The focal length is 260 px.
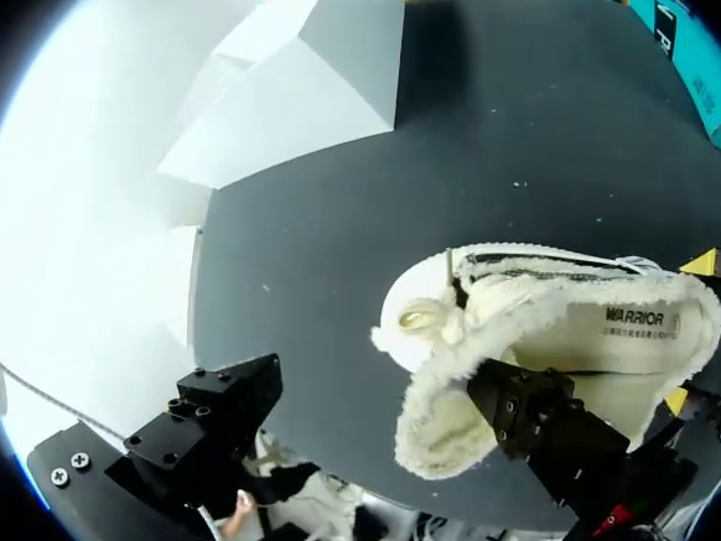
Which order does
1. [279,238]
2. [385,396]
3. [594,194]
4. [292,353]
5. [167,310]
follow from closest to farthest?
[594,194], [385,396], [292,353], [279,238], [167,310]

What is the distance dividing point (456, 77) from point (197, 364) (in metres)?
0.612

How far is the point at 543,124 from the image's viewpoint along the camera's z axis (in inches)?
6.04

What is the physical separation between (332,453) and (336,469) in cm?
2.4

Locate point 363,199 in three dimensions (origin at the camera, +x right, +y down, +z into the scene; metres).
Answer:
(0.003, -0.067, 0.241)

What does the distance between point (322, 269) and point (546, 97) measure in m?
0.277

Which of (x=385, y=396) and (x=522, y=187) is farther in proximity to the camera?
(x=385, y=396)

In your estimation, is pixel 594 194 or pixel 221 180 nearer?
pixel 594 194

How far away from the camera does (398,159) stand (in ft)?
0.738

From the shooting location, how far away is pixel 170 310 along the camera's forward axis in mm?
979

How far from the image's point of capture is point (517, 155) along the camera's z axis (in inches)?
6.59

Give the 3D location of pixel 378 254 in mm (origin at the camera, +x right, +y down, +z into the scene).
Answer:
(16, -14, 228)

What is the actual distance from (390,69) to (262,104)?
0.466 feet

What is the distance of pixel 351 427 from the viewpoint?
0.750ft

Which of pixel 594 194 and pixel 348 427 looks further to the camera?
pixel 348 427

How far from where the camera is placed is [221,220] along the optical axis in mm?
394

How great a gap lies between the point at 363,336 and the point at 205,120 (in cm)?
27.6

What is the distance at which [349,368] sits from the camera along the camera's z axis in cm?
23.4

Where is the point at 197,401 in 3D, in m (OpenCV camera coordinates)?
(-0.054, 0.043, 0.066)

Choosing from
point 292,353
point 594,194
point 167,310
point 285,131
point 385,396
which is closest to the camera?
point 594,194

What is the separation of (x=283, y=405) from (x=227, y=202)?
0.325 meters

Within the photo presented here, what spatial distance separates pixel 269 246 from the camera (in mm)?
310

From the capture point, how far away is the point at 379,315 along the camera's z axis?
8.73 inches
